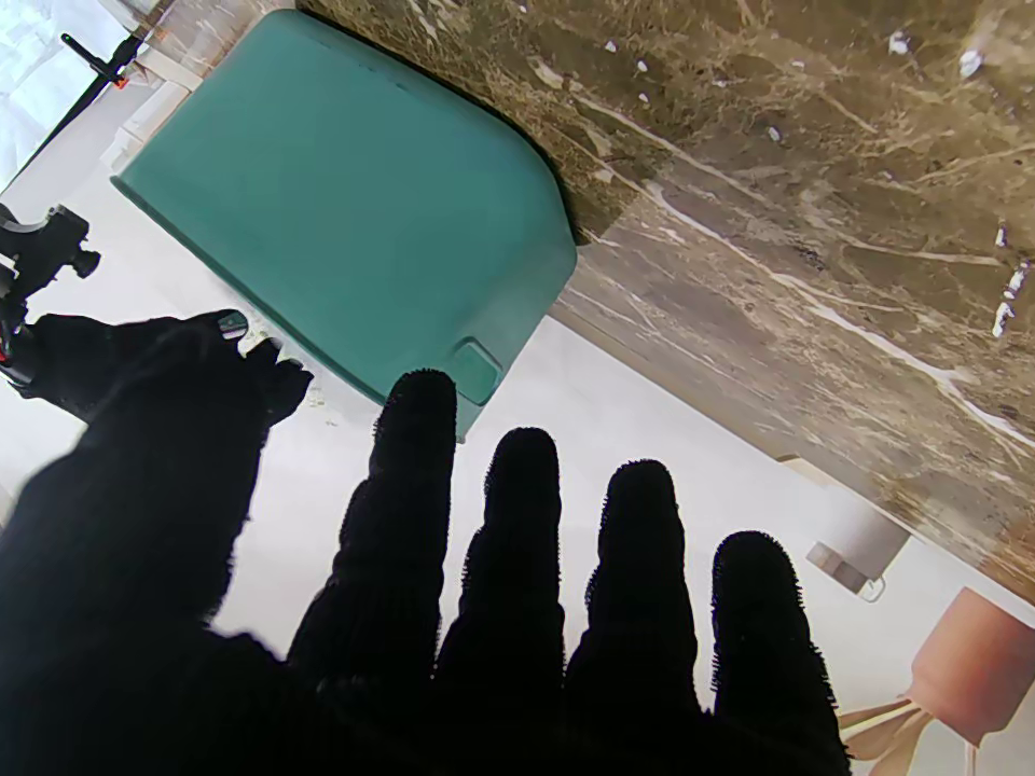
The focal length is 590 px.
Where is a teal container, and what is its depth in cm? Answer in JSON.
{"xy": [355, 195], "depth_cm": 28.6}
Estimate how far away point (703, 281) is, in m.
0.304
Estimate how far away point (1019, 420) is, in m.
0.224
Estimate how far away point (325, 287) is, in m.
0.273
